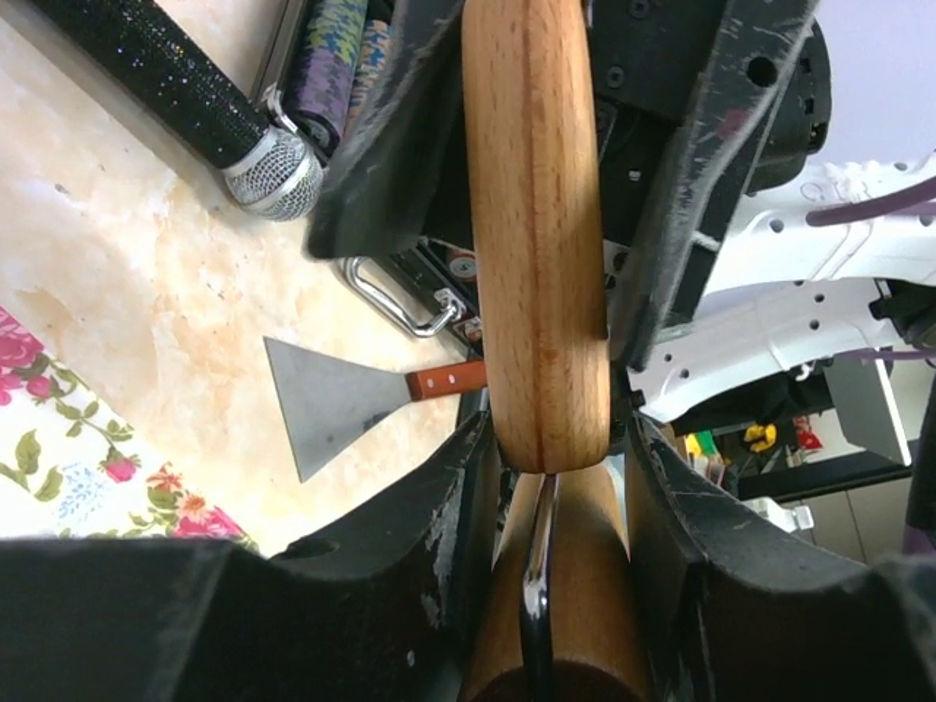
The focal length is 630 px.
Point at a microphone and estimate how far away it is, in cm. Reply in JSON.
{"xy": [123, 29], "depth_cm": 28.5}
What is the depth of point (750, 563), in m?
0.069
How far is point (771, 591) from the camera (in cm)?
4.1
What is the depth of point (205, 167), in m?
0.349
